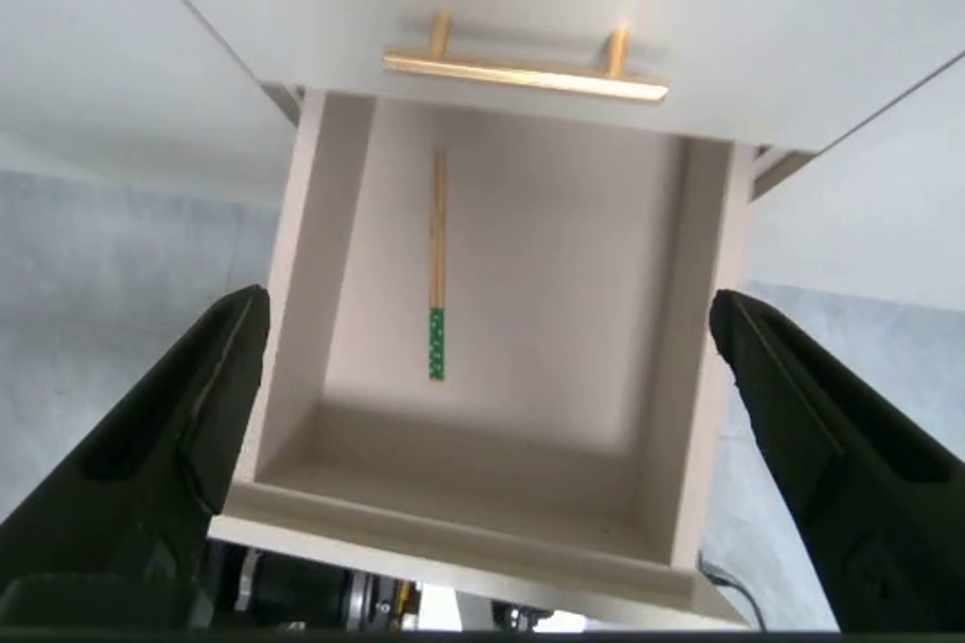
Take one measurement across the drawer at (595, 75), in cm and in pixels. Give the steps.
Real size ~ 33.0 cm
Edges: (256, 75), (928, 75)
Size in the image = 928 - 256 = 672 px
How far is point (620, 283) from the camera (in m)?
0.569
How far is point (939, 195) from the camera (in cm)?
36.3
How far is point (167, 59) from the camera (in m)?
0.338
